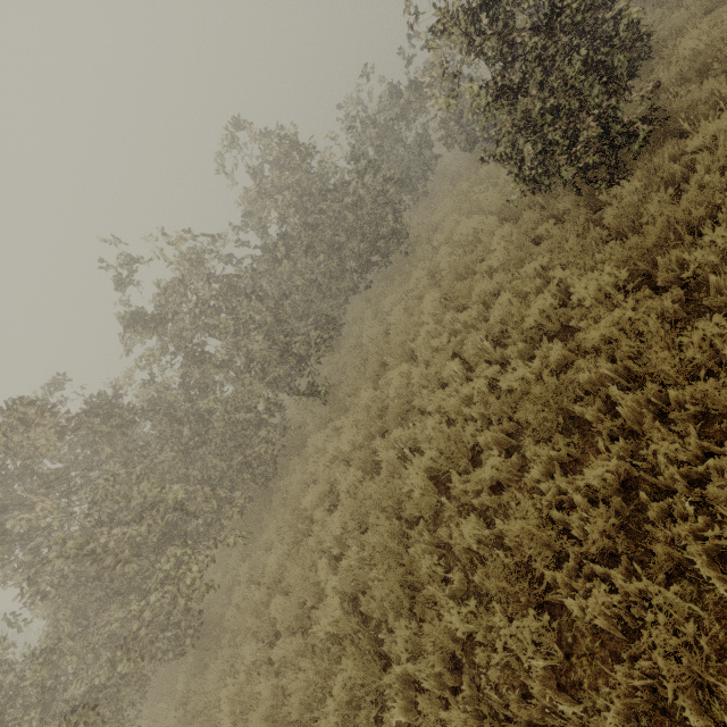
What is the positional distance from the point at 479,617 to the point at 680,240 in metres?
5.35

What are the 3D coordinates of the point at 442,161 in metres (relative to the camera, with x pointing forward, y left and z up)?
(18.16, -3.94, 10.07)

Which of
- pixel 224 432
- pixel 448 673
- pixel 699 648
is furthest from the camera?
pixel 224 432

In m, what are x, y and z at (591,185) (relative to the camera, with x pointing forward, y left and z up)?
(6.28, -3.93, 3.07)

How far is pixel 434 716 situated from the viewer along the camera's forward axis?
3.77 metres

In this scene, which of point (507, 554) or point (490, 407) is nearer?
point (507, 554)

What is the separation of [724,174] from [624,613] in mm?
5968

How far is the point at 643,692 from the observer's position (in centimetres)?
280

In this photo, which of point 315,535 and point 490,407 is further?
point 315,535

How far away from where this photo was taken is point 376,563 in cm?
567

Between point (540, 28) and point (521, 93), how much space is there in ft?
2.66

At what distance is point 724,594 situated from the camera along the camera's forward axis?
2.81 meters

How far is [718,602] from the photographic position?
2.87 metres

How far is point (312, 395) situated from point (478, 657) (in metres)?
6.89

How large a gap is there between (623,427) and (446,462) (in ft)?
7.72

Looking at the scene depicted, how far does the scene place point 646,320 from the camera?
14.9 ft

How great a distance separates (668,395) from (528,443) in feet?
5.10

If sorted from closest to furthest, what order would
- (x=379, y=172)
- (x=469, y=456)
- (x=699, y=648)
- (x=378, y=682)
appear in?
(x=699, y=648) < (x=378, y=682) < (x=469, y=456) < (x=379, y=172)

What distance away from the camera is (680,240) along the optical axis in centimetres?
477

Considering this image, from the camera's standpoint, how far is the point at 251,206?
13.0 meters

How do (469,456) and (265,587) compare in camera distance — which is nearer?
(469,456)

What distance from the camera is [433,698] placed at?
399cm

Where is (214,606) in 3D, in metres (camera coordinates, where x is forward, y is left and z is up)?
(9.62, 3.95, -6.42)
